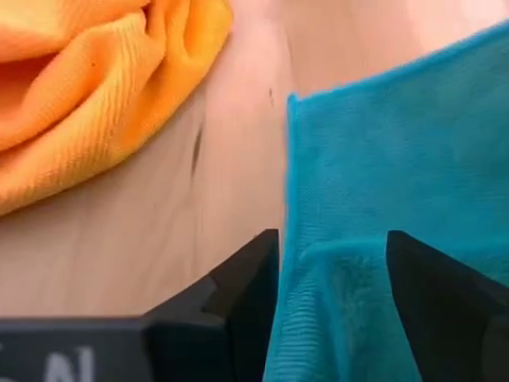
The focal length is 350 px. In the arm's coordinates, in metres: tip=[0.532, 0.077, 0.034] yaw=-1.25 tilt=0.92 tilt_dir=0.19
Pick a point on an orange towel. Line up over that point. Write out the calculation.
Orange towel: pixel (87, 67)
Where the gripper would land: (318, 284)
Error right in the image ~ -0.101 m
Error up in the image ~ 0.076 m
Image right, in the arm's axes = (cos(yaw), sin(yaw)) = (cos(-1.25), sin(-1.25)) = (0.315, -0.949)
Image up, in the arm's axes = (-sin(yaw), cos(yaw)) = (0.949, 0.315)
Move = error right * image right + error up * image up = -0.101 * (0.315, -0.949) + 0.076 * (0.949, 0.315) = (0.040, 0.120) m
Goal = tip + move = (0.532, 0.077) + (0.040, 0.120) = (0.572, 0.197) m
Distance to move = sqrt(0.040**2 + 0.120**2) = 0.126 m
Lined up to begin with (within 0.02 m)? 0.126 >= 0.02, so no
